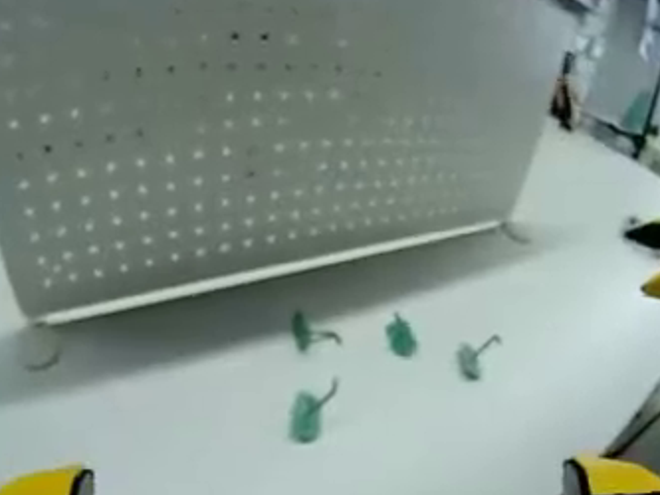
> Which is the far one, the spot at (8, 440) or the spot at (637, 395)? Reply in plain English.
Of the spot at (8, 440) and the spot at (637, 395), the one farther from the camera is the spot at (637, 395).
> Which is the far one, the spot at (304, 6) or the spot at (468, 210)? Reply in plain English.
Of the spot at (304, 6) and the spot at (468, 210), the one farther from the camera is the spot at (468, 210).
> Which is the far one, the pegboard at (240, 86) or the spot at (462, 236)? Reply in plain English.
Of the pegboard at (240, 86) and the spot at (462, 236), the one farther from the camera is the spot at (462, 236).
